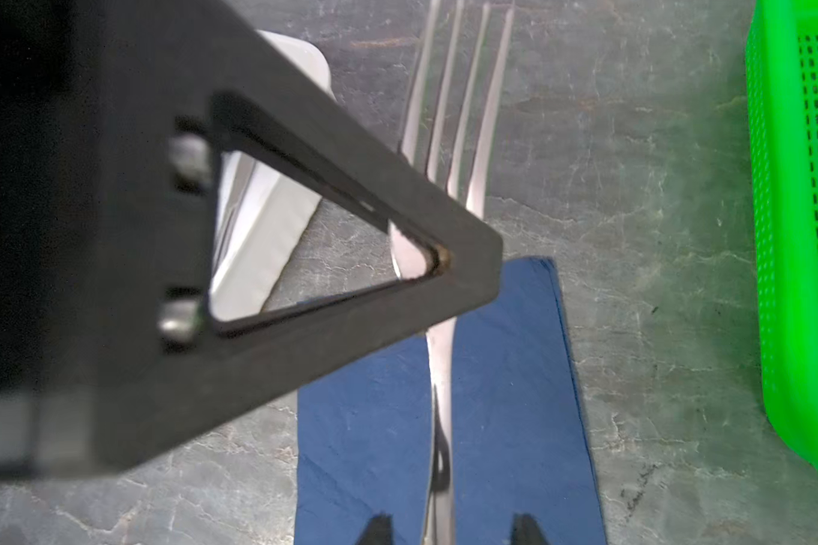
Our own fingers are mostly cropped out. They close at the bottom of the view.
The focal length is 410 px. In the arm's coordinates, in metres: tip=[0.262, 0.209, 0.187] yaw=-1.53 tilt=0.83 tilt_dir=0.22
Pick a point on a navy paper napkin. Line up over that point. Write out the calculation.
Navy paper napkin: pixel (525, 469)
Going straight down, the gripper lands at: (499, 489)
Error right in the picture ~ 0.017 m
Error up in the picture ~ 0.011 m
Picture right, in the arm's axes = (cos(yaw), sin(yaw)) = (cos(-1.53), sin(-1.53)) = (0.041, -0.999)
Picture up, in the arm's axes = (-sin(yaw), cos(yaw)) = (0.999, 0.041)
Move = error right * picture right + error up * picture up = 0.017 * (0.041, -0.999) + 0.011 * (0.999, 0.041) = (0.012, -0.017) m
Target = tip + move = (0.262, 0.209) + (0.012, -0.017) = (0.274, 0.192) m
Distance to move = sqrt(0.012**2 + (-0.017)**2) = 0.021 m
Lined up before moving (within 0.02 m)? 0.021 >= 0.02, so no
